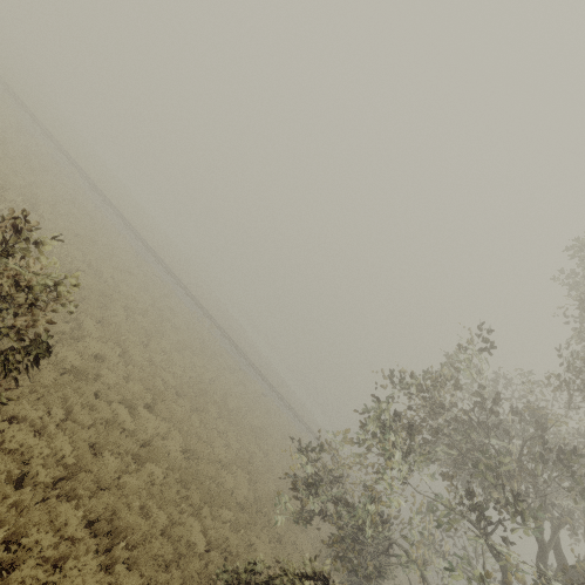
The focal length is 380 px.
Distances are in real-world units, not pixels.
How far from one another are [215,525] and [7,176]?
1466 centimetres

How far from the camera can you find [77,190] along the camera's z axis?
24.3 metres

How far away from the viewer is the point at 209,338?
87.3 ft

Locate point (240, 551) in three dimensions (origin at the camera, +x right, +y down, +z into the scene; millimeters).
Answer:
(-1412, 7134, 9829)

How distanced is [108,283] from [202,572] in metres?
12.9

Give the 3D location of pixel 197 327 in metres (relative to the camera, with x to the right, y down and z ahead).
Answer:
(-6.35, 2.48, 25.39)

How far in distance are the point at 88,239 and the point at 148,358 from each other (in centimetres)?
751

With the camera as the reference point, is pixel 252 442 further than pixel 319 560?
Yes

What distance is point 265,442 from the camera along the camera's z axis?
20.4 metres

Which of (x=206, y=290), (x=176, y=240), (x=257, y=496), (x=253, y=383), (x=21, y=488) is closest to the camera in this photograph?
(x=21, y=488)

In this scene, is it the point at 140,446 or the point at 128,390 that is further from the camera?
the point at 128,390

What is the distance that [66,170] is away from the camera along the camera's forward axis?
26.2 metres

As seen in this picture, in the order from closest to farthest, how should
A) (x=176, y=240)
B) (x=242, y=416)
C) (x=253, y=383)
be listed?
(x=242, y=416) → (x=253, y=383) → (x=176, y=240)

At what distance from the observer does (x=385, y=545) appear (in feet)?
29.7

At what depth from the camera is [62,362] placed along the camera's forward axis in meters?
9.57

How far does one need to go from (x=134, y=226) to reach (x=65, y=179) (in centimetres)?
892

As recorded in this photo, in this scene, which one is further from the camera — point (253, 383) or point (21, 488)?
point (253, 383)

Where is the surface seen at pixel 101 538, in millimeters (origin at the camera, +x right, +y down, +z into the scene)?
(-3533, 4581, 6757)

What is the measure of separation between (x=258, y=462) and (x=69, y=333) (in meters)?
9.69

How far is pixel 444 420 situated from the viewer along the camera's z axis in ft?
33.7

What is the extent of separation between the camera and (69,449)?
692 cm

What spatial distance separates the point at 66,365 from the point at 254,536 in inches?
300

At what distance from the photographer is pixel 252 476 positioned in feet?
47.8
